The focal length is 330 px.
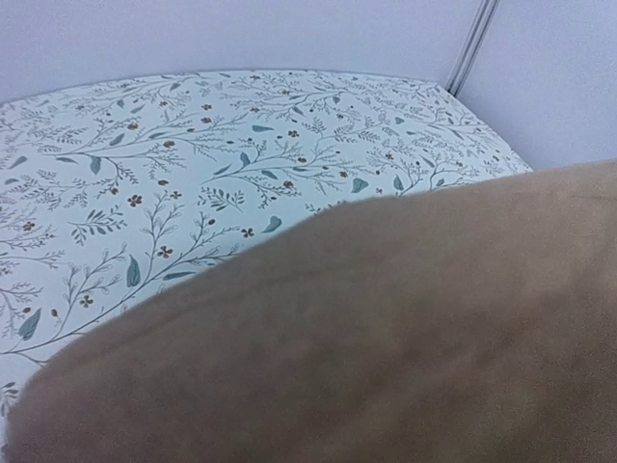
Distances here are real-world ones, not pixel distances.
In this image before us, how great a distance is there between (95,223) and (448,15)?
811mm

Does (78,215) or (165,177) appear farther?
(165,177)

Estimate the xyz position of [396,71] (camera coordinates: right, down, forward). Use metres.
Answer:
(0.218, -0.370, 0.707)

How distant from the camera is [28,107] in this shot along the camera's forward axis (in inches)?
15.68

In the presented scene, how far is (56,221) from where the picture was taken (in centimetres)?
27.8

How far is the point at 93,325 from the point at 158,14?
490 mm

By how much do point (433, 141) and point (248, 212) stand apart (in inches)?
14.37

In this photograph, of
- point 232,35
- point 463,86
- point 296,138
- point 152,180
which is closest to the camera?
point 152,180

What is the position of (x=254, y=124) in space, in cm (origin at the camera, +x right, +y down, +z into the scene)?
(-7.3, -14.5, 45.0)

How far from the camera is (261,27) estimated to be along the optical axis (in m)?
0.53

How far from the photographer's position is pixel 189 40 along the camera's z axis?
19.50 inches

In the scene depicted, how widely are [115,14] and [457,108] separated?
28.49 inches

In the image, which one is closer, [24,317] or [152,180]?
[24,317]

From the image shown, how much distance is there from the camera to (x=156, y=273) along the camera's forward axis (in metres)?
0.27

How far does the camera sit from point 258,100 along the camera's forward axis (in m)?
0.50

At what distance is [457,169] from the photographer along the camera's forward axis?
0.49 metres

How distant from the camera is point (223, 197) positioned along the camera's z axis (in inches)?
13.64

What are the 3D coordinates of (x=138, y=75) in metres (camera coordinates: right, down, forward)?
(-0.303, -0.274, 0.502)

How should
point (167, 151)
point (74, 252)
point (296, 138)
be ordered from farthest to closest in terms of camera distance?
1. point (296, 138)
2. point (167, 151)
3. point (74, 252)

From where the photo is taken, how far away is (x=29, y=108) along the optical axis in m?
0.40

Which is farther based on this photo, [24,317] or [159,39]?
[159,39]

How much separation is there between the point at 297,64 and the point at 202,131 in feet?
0.99

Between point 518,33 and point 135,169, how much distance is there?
82.9 centimetres
